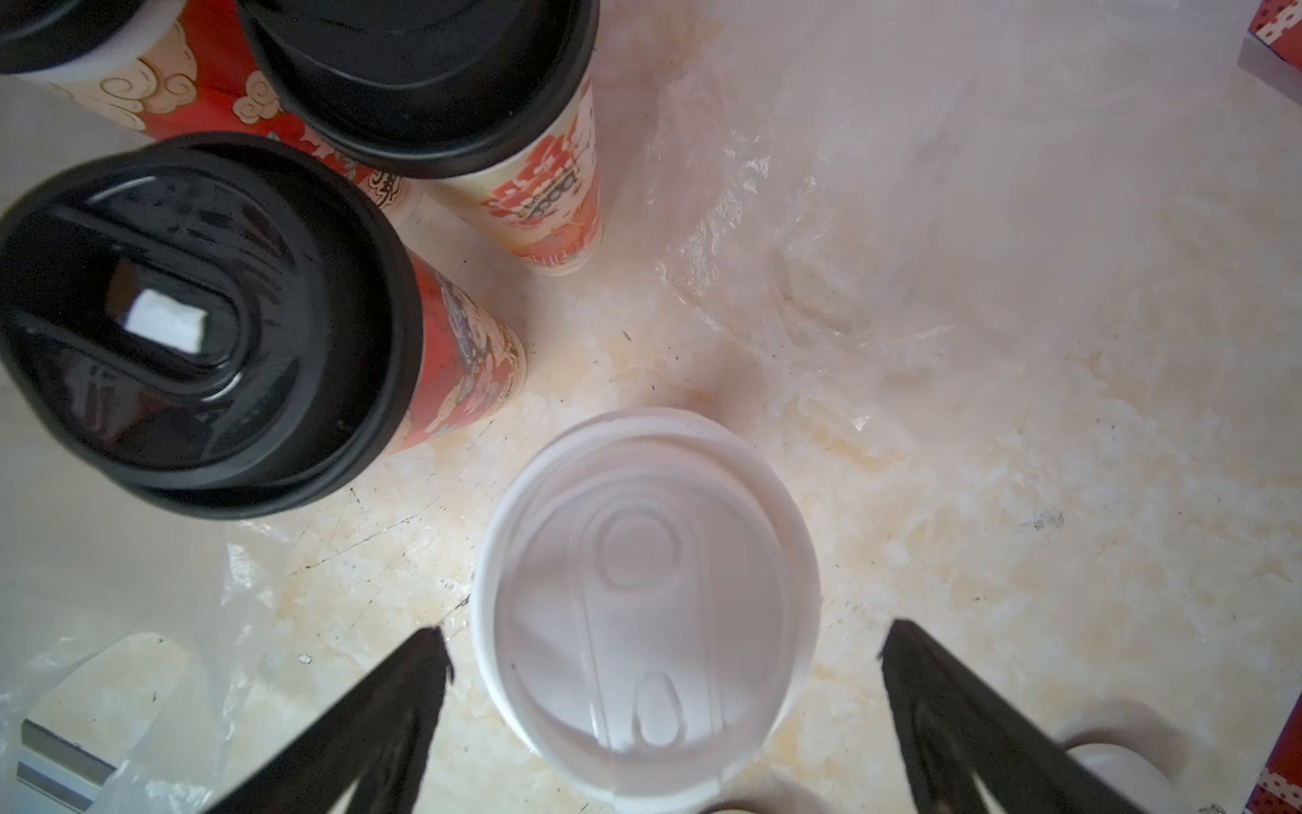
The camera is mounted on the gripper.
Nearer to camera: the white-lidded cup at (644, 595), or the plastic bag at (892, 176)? The white-lidded cup
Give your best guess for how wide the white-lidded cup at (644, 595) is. Around 8.4 cm
